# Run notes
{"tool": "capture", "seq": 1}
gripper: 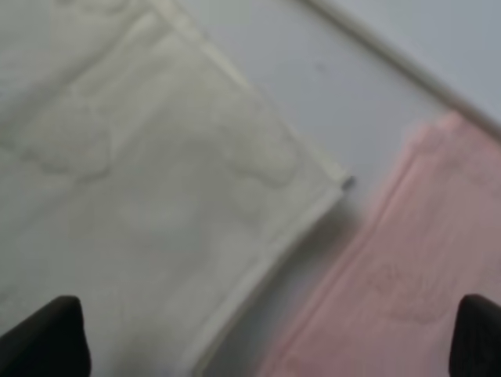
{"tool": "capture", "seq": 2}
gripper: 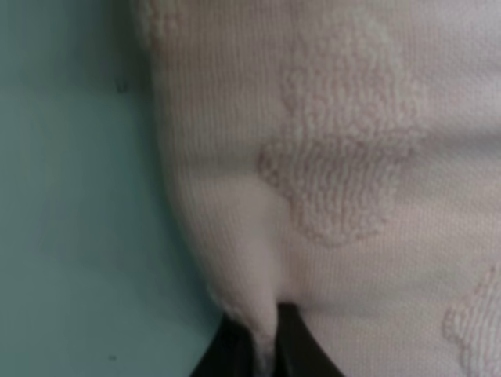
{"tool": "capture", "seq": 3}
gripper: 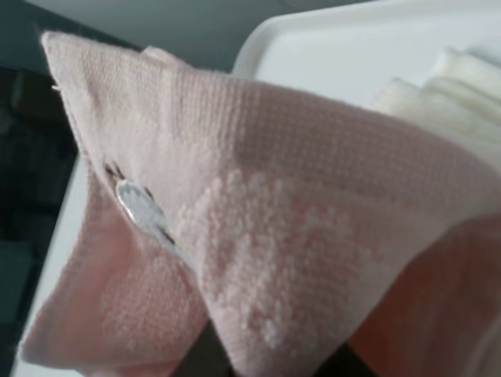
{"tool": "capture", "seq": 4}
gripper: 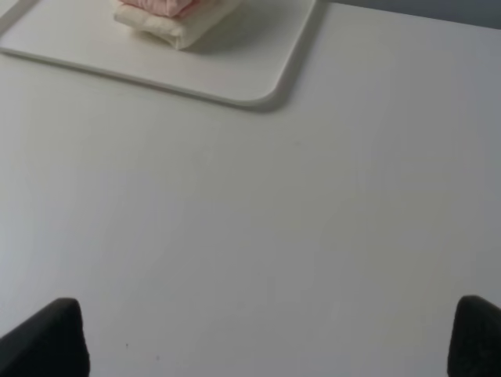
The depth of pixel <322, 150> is 479 mm.
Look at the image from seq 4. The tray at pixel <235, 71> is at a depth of 548 mm.
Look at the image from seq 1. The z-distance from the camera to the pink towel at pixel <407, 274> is 194 mm.
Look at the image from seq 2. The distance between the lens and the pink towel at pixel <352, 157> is 98 mm.
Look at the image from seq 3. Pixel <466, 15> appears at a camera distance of 229 mm.
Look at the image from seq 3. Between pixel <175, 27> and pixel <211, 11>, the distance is 68 mm.
